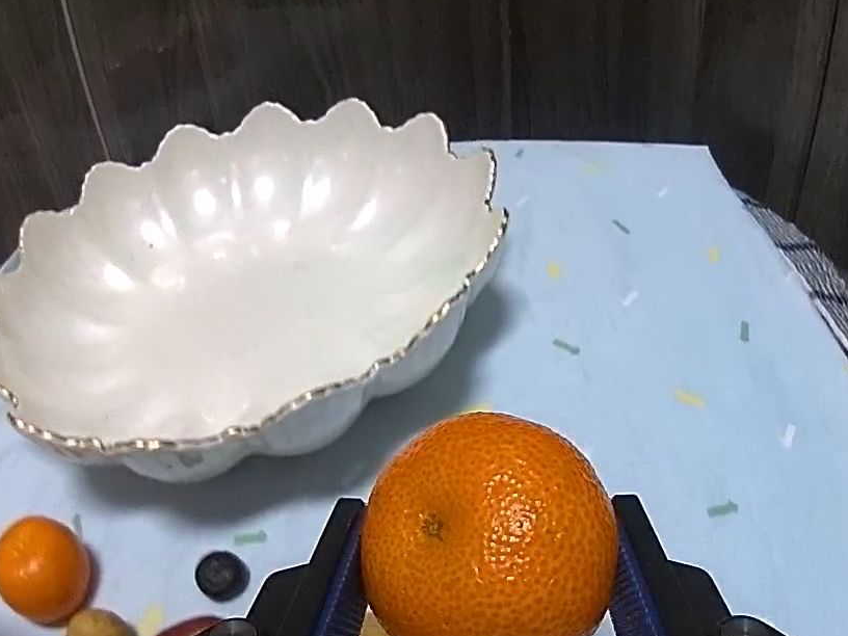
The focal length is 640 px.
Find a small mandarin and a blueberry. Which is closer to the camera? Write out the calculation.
Small mandarin: pixel (489, 536), depth ≈ 9.2 cm
Blueberry: pixel (218, 574), depth ≈ 22.1 cm
Comparison: 9.2 < 22.1
Closer to the camera: small mandarin
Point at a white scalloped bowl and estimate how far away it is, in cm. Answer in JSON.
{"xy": [224, 297], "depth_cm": 34.9}
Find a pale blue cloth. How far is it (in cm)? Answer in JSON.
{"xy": [640, 320], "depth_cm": 32.6}
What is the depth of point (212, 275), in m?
0.37
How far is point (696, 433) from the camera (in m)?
0.27
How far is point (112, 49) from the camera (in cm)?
44.1
